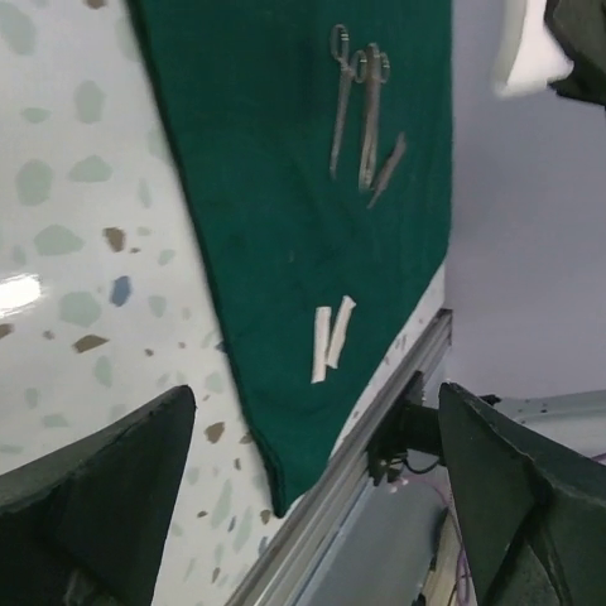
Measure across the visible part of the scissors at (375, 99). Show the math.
True size: about 13.4 cm
Endpoints: (371, 187), (378, 45)
Size in pixels = sqrt((378 - 371)^2 + (187 - 45)^2) = 142 px
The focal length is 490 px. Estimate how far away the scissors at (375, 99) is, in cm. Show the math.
Depth = focal length * true size / size in pixels = 490 * 13.4 / 142 = 46.2 cm
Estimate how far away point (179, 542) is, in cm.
31.3
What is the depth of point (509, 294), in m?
0.863
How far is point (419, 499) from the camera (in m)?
0.887
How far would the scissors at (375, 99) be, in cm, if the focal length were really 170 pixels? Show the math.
Depth = focal length * true size / size in pixels = 170 * 13.4 / 142 = 16.0 cm
